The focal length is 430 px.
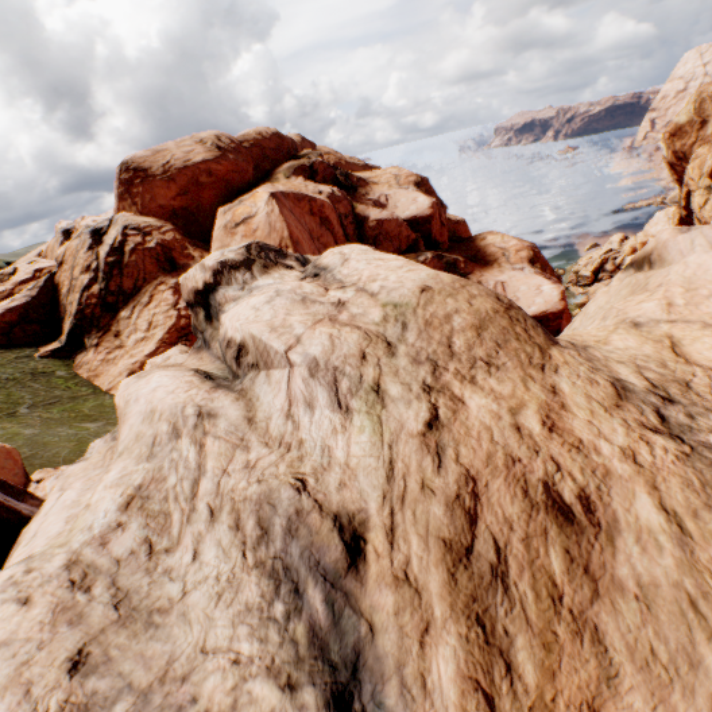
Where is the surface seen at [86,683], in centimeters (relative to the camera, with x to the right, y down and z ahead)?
(-84, 101, 135)

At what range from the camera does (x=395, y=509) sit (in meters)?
1.79

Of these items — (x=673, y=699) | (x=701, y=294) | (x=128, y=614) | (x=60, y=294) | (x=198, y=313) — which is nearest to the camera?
(x=673, y=699)

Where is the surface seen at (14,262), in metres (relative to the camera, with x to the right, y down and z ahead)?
(-53.65, -14.82, 65.02)

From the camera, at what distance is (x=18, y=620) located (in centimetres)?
154

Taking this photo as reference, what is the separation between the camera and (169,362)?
15.8 ft

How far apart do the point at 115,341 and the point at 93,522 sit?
3564cm

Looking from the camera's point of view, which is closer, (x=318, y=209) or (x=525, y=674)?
(x=525, y=674)

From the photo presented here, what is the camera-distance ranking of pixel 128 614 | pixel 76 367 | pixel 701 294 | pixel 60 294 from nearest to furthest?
1. pixel 128 614
2. pixel 701 294
3. pixel 76 367
4. pixel 60 294

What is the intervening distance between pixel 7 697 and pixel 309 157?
50.5 meters

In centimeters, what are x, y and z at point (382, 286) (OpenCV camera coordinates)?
(17, -46, 279)

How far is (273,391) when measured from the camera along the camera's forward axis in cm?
243

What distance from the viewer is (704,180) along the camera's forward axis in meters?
32.2

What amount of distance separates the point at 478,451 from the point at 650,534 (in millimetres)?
625

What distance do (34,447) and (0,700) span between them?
25107 mm

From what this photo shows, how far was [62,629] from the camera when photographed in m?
1.51

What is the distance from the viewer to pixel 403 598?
158 cm

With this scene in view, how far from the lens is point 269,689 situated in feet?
4.79

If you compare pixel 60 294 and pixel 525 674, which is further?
pixel 60 294

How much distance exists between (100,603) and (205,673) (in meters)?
0.53

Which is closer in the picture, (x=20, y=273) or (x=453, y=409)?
(x=453, y=409)

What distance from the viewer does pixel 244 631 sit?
64.5 inches

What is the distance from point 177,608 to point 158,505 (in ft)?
1.85
